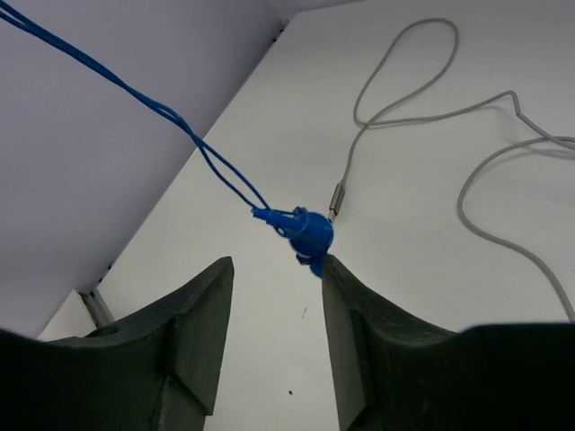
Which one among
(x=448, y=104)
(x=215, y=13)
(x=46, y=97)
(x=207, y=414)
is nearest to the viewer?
(x=207, y=414)

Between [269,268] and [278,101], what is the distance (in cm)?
32.1

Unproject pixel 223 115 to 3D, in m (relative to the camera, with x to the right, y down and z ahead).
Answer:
(-0.133, -0.207, 0.715)

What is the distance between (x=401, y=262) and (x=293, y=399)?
0.550 feet

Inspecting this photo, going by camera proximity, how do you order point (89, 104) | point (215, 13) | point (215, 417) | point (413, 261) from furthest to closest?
1. point (215, 13)
2. point (89, 104)
3. point (215, 417)
4. point (413, 261)

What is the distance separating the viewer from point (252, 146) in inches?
23.41

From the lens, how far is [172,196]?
664 millimetres

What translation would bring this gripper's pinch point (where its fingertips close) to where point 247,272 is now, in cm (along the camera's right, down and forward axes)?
(-4.8, 5.1, 30.7)

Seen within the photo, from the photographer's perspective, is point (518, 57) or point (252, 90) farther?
point (252, 90)

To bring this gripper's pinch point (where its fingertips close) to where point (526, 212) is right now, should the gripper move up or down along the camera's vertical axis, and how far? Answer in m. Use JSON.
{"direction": "up", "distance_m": 0.024}

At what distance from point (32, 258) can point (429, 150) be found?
689 mm

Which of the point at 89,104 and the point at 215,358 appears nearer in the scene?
the point at 215,358

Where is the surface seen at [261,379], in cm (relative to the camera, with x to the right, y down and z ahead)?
(-2.8, 16.8, 36.9)

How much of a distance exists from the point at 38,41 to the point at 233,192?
1.307 feet

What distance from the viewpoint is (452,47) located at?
45.0 centimetres

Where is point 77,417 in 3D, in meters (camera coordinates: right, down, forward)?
(-0.028, 0.026, 0.046)

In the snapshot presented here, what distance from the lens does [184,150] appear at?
763mm

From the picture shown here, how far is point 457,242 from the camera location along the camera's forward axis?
1.064 ft

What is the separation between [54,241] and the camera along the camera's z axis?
65.6 cm

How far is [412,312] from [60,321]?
64.8cm

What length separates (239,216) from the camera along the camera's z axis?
1.714 ft

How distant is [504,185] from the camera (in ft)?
1.07

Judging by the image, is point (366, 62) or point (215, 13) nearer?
point (366, 62)

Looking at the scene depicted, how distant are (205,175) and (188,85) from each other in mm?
226

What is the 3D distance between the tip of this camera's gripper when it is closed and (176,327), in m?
0.07

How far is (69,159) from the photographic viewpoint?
0.64 meters

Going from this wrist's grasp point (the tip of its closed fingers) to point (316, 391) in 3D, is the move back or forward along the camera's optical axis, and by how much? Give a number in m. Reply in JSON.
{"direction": "forward", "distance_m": 0.180}
